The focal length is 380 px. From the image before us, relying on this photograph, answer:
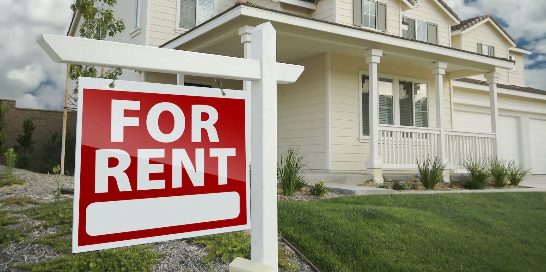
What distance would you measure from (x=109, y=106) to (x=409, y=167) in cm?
818

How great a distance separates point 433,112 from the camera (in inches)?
452

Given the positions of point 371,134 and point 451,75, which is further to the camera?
point 451,75

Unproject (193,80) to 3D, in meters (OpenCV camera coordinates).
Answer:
(-2.29, -1.58, 10.94)

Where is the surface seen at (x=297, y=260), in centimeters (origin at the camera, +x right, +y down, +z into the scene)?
(22, 112, 344)

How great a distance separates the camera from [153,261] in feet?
10.4

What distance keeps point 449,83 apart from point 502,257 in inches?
366

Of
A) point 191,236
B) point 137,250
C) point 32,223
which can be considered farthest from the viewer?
point 32,223

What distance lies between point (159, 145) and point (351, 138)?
8.57 metres

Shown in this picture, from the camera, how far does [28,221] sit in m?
4.18

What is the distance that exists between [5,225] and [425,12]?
13427 mm

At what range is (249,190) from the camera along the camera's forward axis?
184 cm

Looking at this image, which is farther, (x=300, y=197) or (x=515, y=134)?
(x=515, y=134)

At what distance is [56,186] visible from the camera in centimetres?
660

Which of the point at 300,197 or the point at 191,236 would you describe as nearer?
the point at 191,236

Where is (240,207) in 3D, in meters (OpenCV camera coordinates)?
(-0.15, 0.33, 1.76)

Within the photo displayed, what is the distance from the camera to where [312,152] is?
32.0ft

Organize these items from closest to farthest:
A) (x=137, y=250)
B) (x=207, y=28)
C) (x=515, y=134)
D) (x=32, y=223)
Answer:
(x=137, y=250), (x=32, y=223), (x=207, y=28), (x=515, y=134)

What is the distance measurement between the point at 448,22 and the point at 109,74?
11.8 metres

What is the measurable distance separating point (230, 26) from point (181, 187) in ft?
21.5

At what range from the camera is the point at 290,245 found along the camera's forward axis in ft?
12.0

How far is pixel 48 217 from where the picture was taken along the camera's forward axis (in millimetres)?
4215

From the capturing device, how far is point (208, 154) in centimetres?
169
